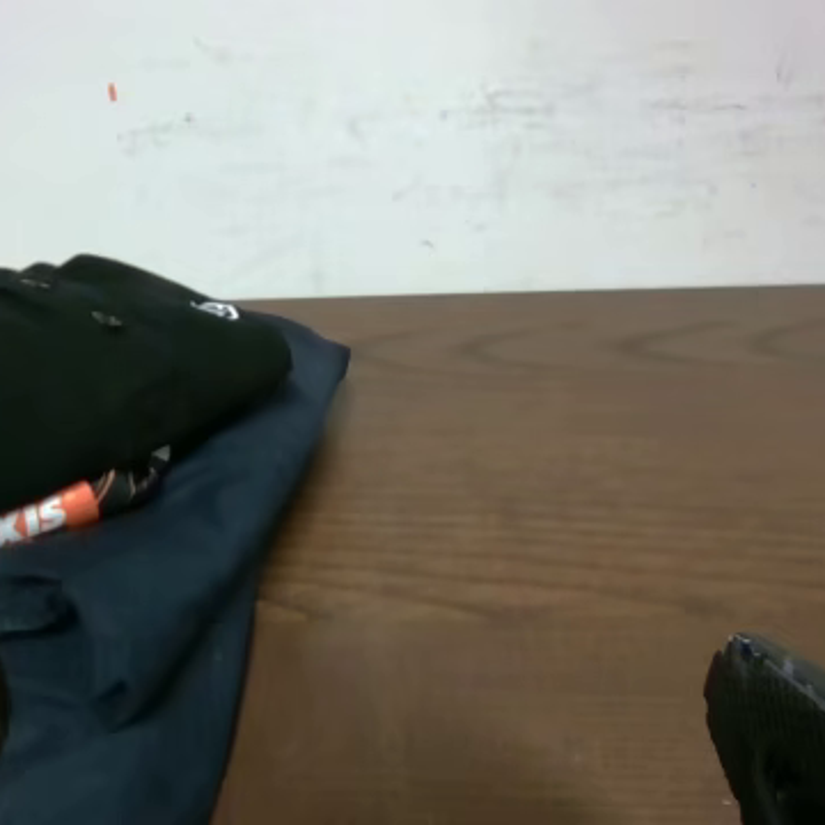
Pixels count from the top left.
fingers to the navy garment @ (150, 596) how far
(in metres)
Roughly 0.166 m.
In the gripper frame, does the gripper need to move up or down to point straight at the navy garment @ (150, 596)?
Down.
